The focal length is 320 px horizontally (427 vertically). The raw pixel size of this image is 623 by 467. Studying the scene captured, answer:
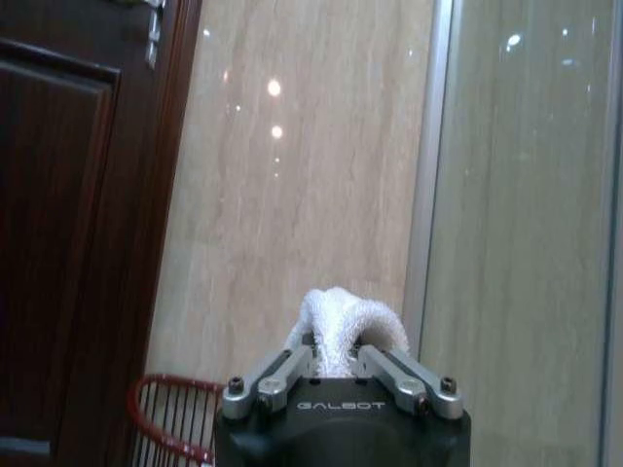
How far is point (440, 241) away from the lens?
63.1cm

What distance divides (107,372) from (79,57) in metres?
0.547

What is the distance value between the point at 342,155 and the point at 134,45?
0.534 m

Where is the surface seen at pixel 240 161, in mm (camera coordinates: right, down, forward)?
(-156, -120, 660)

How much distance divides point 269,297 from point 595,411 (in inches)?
19.83

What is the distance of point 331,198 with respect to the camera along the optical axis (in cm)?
67.8

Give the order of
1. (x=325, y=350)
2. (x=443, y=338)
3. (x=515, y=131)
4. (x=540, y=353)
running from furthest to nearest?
(x=443, y=338) → (x=515, y=131) → (x=540, y=353) → (x=325, y=350)

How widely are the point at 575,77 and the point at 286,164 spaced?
47.6 cm

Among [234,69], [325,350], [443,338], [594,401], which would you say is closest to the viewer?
[325,350]

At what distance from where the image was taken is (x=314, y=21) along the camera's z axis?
0.699 meters

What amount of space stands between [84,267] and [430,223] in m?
0.769

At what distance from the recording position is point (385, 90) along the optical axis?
0.710 m

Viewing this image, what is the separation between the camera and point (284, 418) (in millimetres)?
120

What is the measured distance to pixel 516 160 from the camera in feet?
1.481

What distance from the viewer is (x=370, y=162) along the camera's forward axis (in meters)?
0.694

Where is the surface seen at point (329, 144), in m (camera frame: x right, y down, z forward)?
(0.030, -0.153, 0.686)

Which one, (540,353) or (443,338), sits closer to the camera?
(540,353)

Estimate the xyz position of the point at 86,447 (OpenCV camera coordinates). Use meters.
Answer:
(-0.504, 0.344, 0.686)

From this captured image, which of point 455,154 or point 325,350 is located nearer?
point 325,350

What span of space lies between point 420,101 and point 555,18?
0.311 metres

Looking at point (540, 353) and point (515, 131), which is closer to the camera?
point (540, 353)

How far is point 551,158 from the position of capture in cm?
39.1

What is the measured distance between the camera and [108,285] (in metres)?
0.709
